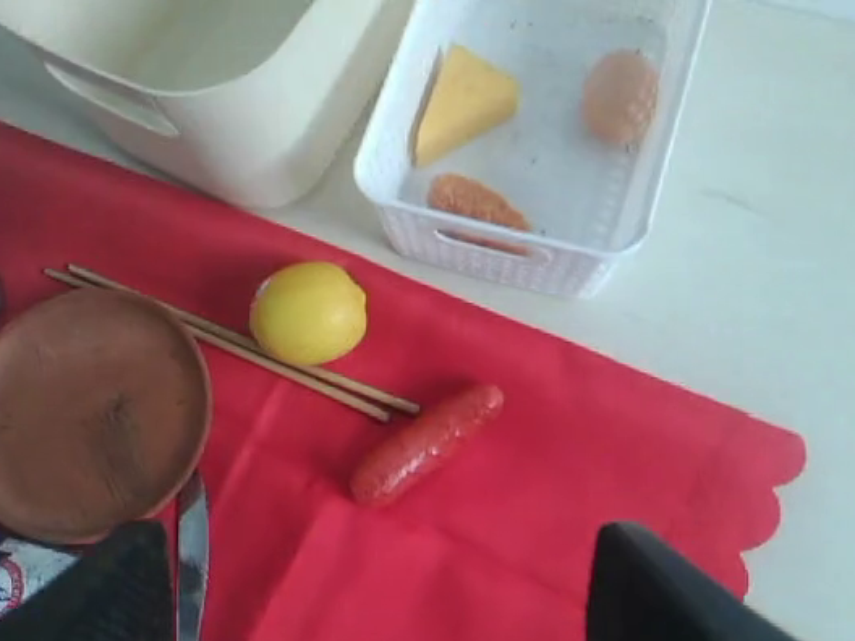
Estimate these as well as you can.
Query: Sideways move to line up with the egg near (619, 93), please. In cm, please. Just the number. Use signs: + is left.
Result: -13.9
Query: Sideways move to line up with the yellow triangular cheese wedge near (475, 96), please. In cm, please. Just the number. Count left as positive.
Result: -6.0
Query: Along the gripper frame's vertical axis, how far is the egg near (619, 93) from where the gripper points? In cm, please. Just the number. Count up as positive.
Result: 5.5
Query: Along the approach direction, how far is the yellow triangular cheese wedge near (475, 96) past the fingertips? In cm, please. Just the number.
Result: 38.9
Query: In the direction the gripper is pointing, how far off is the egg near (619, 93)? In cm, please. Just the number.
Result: 37.4
